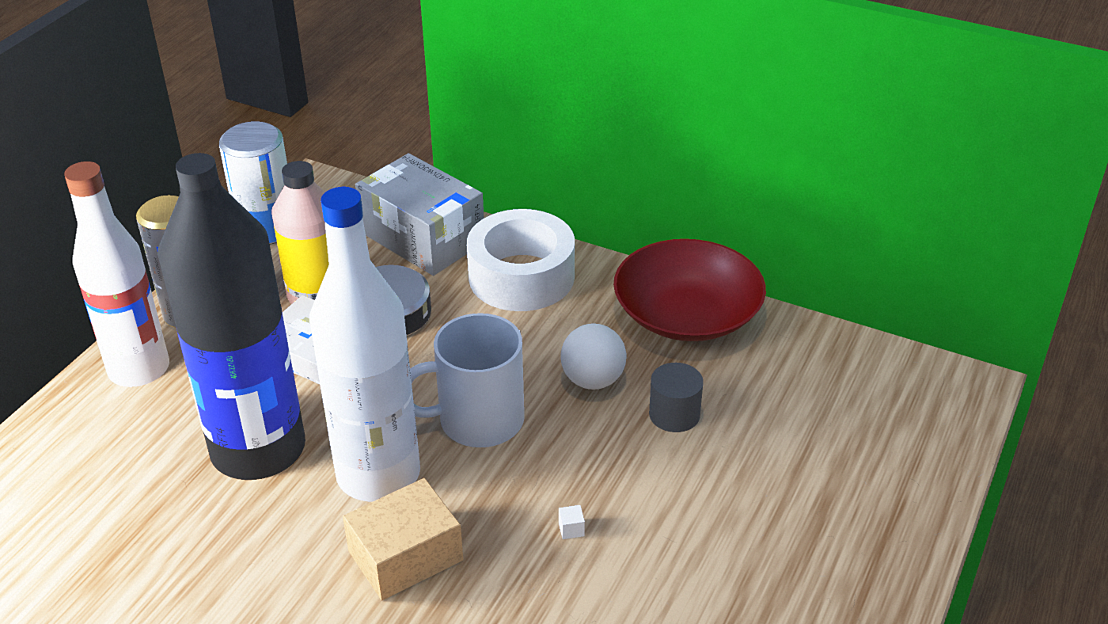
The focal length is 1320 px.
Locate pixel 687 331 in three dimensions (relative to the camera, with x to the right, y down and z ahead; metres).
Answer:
(0.134, 0.020, 1.325)

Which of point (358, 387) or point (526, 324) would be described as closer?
point (358, 387)

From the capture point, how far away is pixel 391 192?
1403mm

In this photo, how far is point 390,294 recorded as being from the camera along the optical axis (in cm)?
105.6

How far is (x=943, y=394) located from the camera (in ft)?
4.132

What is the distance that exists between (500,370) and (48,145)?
0.658 meters

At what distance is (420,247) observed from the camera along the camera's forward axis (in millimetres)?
1389

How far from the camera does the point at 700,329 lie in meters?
1.328

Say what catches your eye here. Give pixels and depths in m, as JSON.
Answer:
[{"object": "bottle", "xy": [301, 232], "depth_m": 1.294}, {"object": "cube", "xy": [571, 522], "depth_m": 1.118}]

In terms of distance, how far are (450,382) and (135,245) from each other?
0.319 m

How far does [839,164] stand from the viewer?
158.6 cm

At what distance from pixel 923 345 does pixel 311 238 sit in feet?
2.024

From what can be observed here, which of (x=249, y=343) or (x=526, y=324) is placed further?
(x=526, y=324)

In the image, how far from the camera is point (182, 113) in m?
3.118

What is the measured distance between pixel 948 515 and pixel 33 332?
1.045 meters

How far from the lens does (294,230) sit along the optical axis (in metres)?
1.294

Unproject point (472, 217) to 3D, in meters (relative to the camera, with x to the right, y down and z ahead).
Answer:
(-0.087, -0.101, 1.407)

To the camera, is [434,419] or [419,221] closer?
[434,419]
